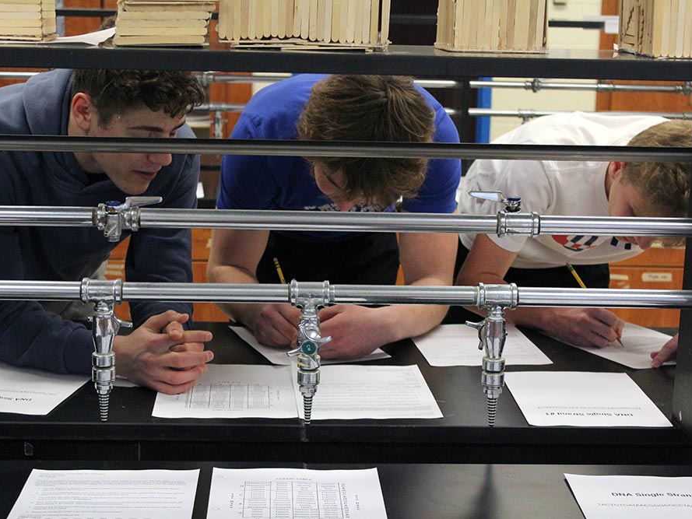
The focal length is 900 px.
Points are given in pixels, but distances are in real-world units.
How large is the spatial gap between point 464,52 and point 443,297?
0.32m

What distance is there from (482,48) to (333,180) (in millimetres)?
539

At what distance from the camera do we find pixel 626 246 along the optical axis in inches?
79.3

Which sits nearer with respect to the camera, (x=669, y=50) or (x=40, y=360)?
(x=669, y=50)

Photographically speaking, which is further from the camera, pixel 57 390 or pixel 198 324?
pixel 198 324

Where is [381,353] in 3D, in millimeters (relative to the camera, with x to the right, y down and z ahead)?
(65, 174, 1657)

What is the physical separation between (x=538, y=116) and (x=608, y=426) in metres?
1.68

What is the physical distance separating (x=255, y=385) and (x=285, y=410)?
12 centimetres

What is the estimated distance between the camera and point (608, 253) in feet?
6.75

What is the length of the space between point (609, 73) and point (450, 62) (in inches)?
7.3

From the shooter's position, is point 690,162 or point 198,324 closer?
point 690,162

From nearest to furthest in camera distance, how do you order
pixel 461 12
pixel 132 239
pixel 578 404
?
pixel 461 12 < pixel 578 404 < pixel 132 239

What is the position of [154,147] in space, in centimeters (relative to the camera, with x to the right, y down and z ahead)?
(-26, -15, 121)

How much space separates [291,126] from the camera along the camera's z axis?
182cm

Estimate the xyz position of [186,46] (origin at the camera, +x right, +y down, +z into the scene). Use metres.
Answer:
(-0.19, -0.25, 1.06)

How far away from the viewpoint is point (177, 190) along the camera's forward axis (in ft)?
5.88

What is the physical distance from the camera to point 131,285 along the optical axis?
119cm

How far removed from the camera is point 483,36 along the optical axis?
1.09m

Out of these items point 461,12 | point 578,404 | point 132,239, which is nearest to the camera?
point 461,12

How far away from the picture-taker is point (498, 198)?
1.21 m

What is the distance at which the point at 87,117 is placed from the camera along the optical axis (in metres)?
1.59

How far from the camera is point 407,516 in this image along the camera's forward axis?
1151 mm

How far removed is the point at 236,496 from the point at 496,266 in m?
0.89
